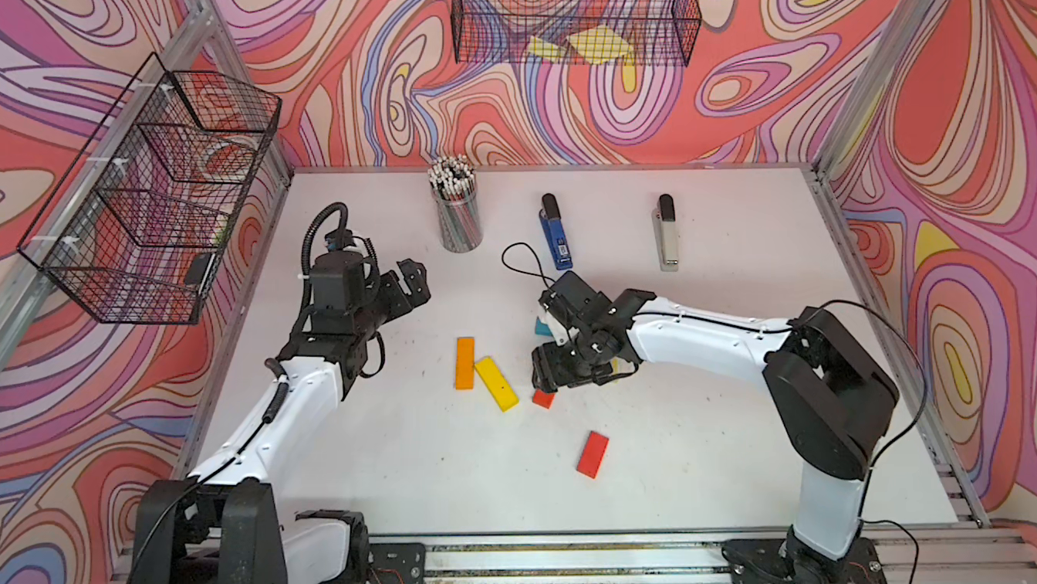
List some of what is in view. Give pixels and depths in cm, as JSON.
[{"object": "beige stapler", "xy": [663, 218], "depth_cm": 108.8}, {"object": "red wooden block", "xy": [589, 463], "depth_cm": 83.8}, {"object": "metal mesh pencil cup", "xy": [454, 180], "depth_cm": 95.7}, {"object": "yellow sticky notes", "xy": [602, 45], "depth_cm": 92.9}, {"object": "blue stapler", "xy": [551, 214], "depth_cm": 109.3}]
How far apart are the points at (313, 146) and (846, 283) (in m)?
1.105
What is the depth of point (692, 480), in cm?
83.4
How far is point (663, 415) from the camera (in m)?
0.889
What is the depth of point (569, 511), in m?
0.818
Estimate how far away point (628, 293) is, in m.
0.708
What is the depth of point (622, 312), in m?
0.682
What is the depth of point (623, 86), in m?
1.127
